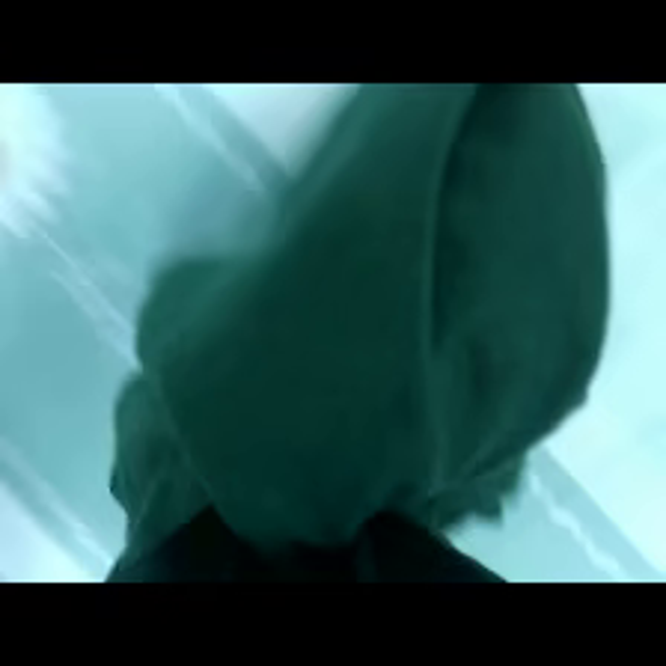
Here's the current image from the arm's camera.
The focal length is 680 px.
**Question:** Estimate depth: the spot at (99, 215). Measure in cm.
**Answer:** Approximately 39.4 centimetres

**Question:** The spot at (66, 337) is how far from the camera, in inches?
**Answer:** Approximately 16.1 inches

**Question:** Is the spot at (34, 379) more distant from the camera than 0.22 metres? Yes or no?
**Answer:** Yes

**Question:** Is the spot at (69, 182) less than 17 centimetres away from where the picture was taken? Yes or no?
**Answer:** No

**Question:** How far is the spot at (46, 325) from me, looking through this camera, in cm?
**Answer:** Approximately 41.0 centimetres

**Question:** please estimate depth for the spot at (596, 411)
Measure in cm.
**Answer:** Approximately 37.4 centimetres

